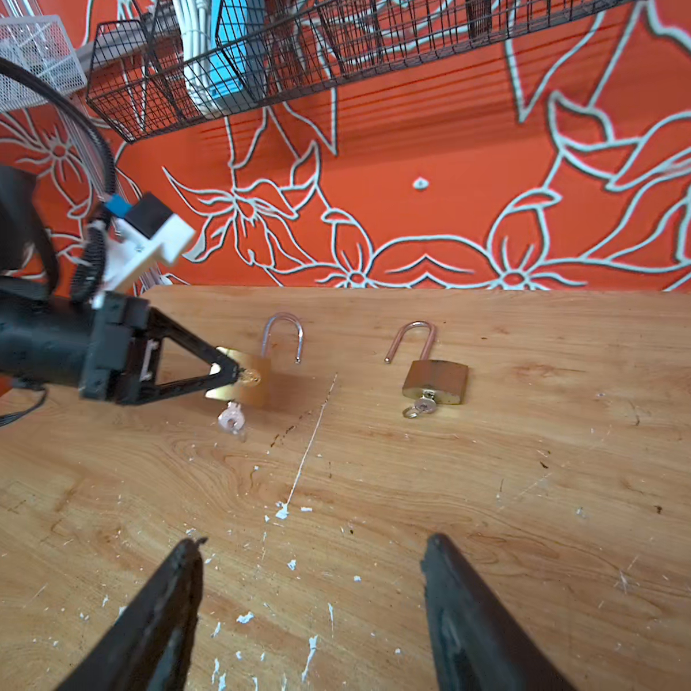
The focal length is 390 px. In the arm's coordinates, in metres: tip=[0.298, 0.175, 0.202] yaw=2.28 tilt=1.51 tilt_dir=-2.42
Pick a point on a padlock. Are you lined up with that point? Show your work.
Padlock: at (253, 383)
Where the gripper would land, going straight down: below the image
Offset right in the image ≈ -0.082 m
Offset up in the image ≈ 0.234 m
Image right, in the arm's axes = (cos(yaw), sin(yaw)) = (cos(2.28), sin(2.28)) = (-0.651, 0.759)
Image up, in the arm's axes = (-sin(yaw), cos(yaw)) = (-0.759, -0.651)
Move = offset right × image right + offset up × image up = -0.082 × (-0.651, 0.759) + 0.234 × (-0.759, -0.651) = (-0.124, -0.215) m
New position = tip + move = (0.298, 0.175) + (-0.124, -0.215) = (0.174, -0.040) m
Length of the move = √((-0.124)² + (-0.215)²) = 0.248 m
Lined up (within 0.02 m)? 0.248 ≥ 0.02, so no
